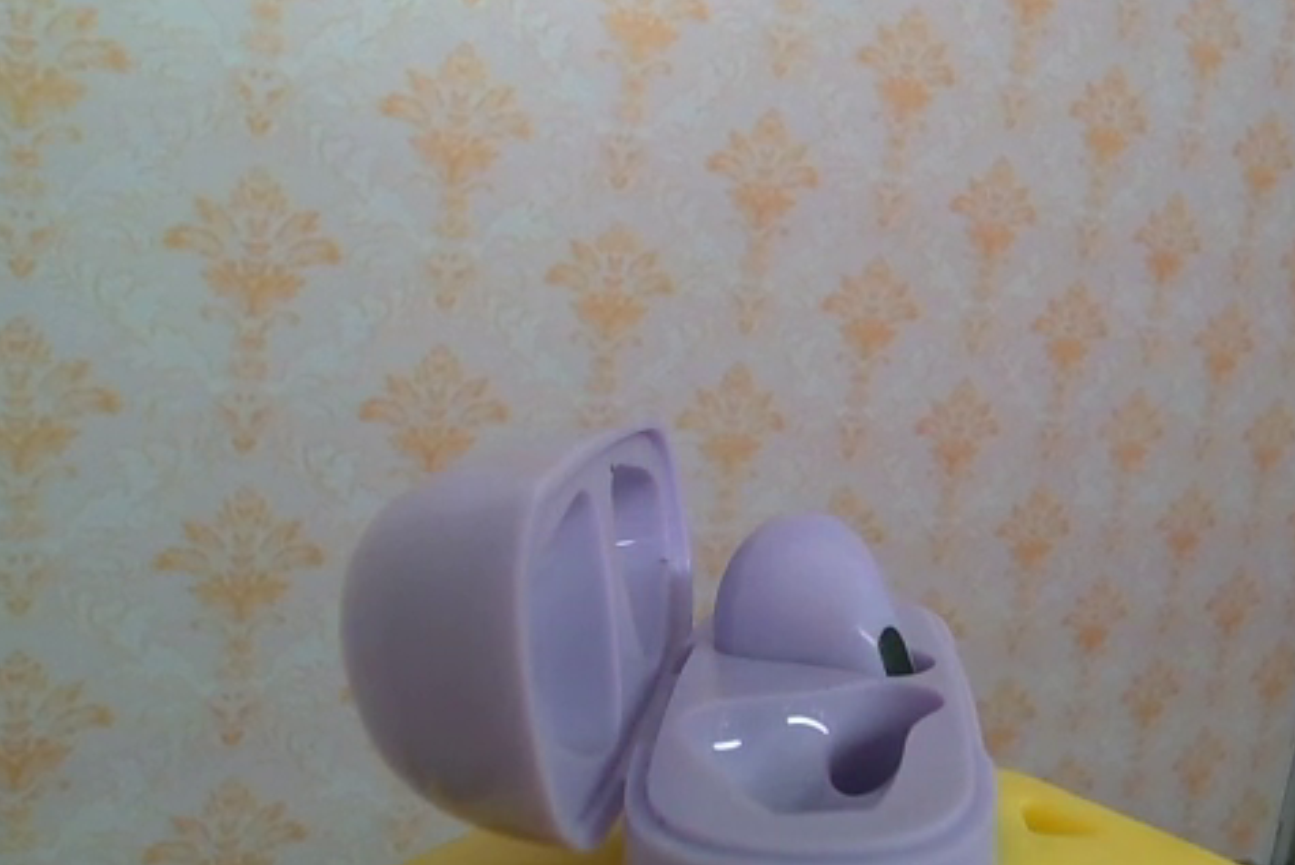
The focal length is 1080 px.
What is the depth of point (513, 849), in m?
0.074
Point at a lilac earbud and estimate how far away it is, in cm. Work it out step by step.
Position in the image: (802, 593)
Edges: (724, 578), (889, 599)
Span in pixels = √((889 − 724)² + (599 − 578)²) = 166 px
True span ≈ 1.2 cm
Distance from the camera = focal length × true span ÷ span in pixels = 1080 × 1.2 ÷ 166 = 7.8 cm
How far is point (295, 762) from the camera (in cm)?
45.4
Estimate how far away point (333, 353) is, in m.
0.427
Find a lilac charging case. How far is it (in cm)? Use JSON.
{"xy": [846, 852], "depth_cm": 5.2}
